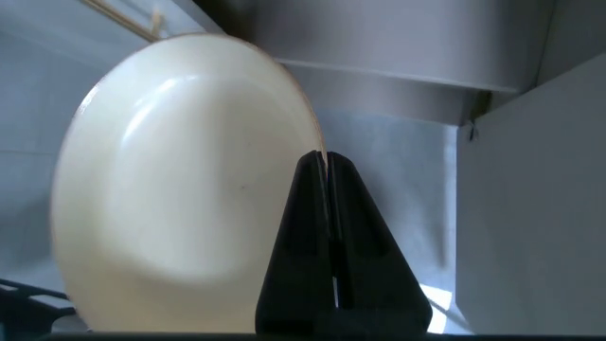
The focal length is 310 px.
**For this image, determine the depth of point (x=396, y=57). Use millimetres. A rough figure will do. Number only.**
470

**Give me the depth of point (x=355, y=31). Use millimetres. A rough figure will do. Number only.**
483

**How far back from the lens is point (x=476, y=134)? Use millimetres. A rough figure will do. Number only.**
596

**How far from the camera would you say point (x=577, y=170) is? Use millimetres. A rough figure will do. Number only.**
315

